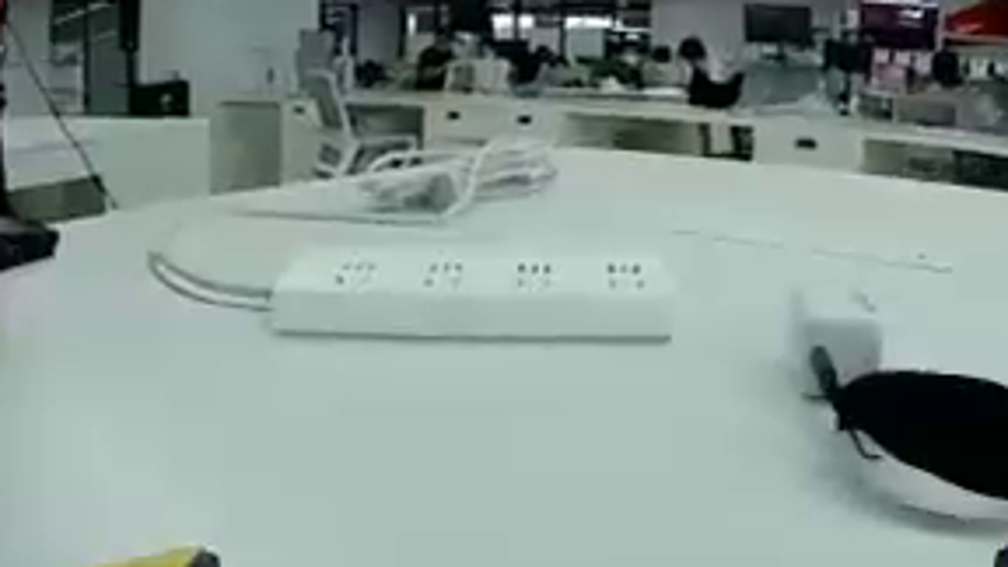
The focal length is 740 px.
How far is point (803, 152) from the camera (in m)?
2.455
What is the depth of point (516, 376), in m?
0.312
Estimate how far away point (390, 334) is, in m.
0.350
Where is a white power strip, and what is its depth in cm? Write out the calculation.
Position in the image: (477, 292)
Endpoints: (274, 292), (673, 292)
Span in the image = 673 - 274 = 399 px
Real span ≈ 19.8 cm
Distance = focal length × real span / span in the image = 740 × 19.8 / 399 = 36.7 cm
